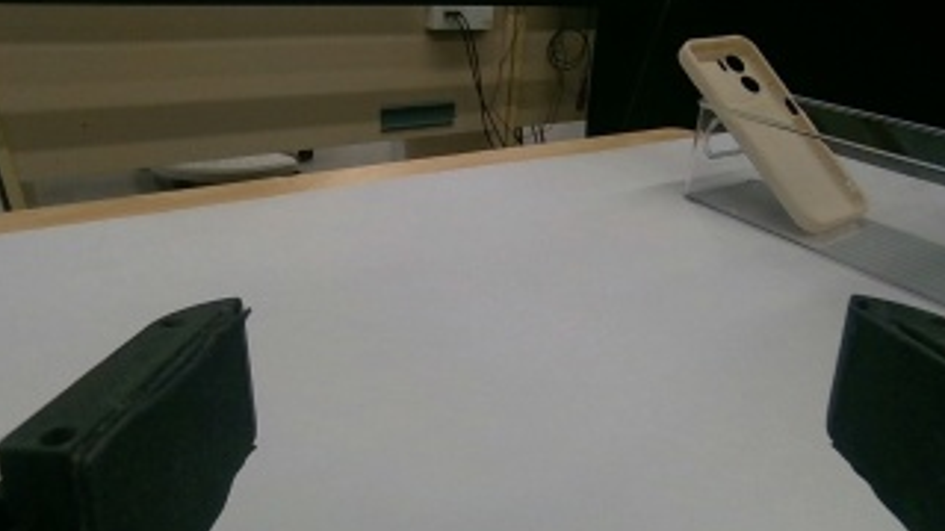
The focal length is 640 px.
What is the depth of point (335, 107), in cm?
153.5
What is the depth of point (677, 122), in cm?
143.5
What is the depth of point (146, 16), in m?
1.243
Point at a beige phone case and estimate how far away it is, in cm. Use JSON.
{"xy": [733, 75], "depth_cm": 49.0}
